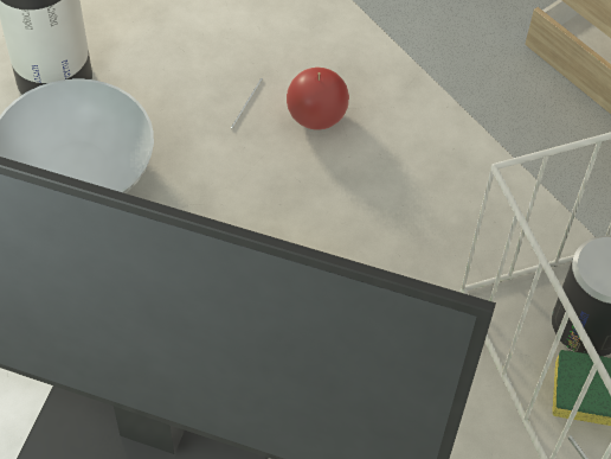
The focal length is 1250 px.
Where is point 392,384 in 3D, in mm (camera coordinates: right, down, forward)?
(61, 109, 882)

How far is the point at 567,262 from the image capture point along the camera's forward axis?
1293 mm

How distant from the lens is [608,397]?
46.68 inches

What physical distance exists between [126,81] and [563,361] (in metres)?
0.58

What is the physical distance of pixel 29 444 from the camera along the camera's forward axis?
1.16m

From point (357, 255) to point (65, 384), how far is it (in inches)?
13.98

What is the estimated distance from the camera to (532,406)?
45.84 inches

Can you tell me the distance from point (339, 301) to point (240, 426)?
0.25 metres

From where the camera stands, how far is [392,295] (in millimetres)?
787

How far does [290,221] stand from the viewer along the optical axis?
1.32 m

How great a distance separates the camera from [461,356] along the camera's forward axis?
0.82 m

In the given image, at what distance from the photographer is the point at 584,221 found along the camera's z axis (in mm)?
2471

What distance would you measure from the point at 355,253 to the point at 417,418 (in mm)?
402

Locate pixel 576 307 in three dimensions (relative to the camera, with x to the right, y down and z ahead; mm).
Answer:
(253, 73, 1183)

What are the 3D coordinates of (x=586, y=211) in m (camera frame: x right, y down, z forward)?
(0.552, -0.035, 2.484)

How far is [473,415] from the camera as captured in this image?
47.16 inches
